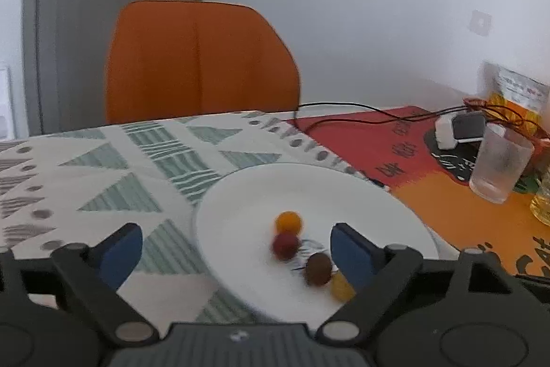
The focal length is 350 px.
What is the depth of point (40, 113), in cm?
145.9
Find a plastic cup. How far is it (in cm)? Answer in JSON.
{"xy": [505, 152], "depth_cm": 38.8}
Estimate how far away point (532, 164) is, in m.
0.519
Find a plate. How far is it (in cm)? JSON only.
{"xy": [235, 216], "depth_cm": 29.6}
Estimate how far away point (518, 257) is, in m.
0.310
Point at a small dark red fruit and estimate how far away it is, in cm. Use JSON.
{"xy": [284, 246], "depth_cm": 27.0}
